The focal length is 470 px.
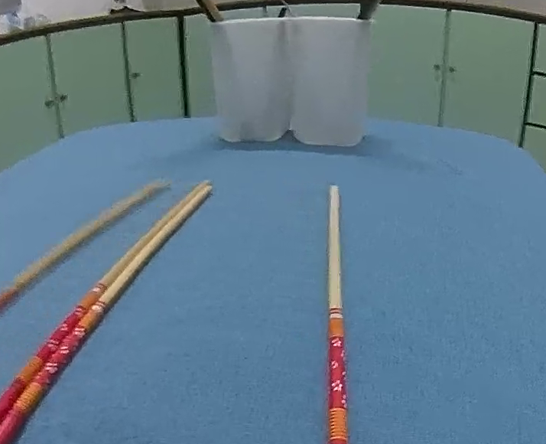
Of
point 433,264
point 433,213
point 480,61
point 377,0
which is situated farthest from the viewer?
point 480,61

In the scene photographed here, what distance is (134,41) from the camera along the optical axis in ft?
6.67

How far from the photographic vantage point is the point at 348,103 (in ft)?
1.37

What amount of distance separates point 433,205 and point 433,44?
1.82 metres

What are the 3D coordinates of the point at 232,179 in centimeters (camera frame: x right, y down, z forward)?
(-3.0, -3.3, 35.5)

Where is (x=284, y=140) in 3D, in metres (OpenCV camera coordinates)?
(0.010, -0.081, 0.458)

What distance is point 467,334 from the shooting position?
171mm

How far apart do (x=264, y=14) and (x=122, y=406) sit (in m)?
2.25

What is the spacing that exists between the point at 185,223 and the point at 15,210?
0.591ft

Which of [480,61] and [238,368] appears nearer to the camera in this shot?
[238,368]

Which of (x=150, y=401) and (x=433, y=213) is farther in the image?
(x=433, y=213)

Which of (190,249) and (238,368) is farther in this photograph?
(190,249)

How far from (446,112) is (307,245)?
1908 mm

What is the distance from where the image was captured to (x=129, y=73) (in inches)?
80.07

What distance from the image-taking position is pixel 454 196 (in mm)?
314

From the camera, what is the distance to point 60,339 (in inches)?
6.92

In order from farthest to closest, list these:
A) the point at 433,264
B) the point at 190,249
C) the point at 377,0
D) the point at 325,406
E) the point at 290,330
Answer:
the point at 377,0 > the point at 190,249 > the point at 433,264 > the point at 290,330 > the point at 325,406

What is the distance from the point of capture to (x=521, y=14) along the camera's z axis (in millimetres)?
1626

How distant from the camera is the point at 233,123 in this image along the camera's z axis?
458mm

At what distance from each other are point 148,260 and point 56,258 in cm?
6.4

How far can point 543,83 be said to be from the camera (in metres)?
1.69

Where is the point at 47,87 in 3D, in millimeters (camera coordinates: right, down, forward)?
(-860, -562, 1614)

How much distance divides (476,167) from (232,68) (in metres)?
0.24
